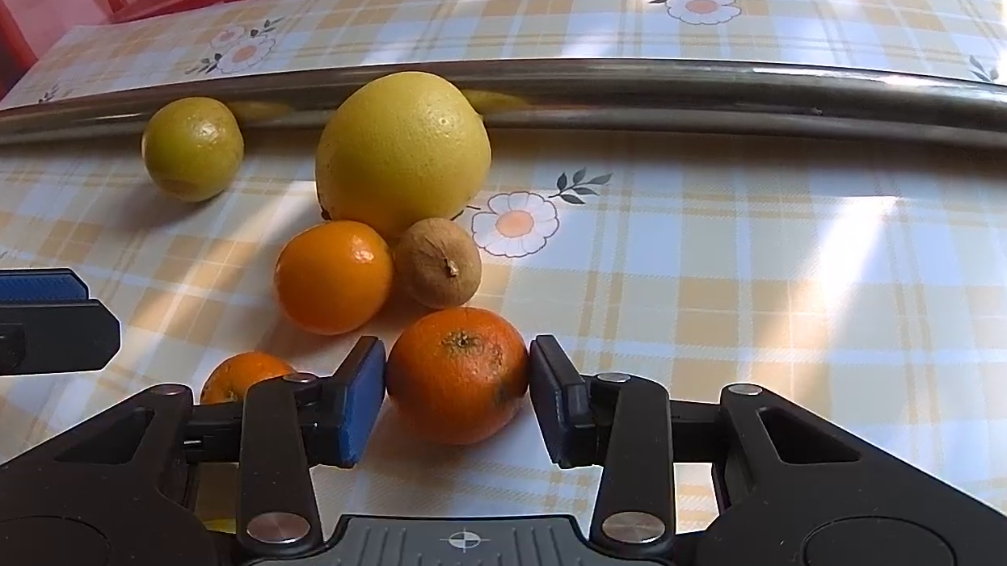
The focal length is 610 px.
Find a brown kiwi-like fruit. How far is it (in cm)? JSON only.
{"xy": [437, 259], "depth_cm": 18.1}
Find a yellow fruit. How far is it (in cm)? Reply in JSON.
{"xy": [402, 153], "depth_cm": 18.8}
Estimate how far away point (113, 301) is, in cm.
23.4
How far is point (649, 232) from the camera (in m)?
0.196
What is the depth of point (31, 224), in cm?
29.1
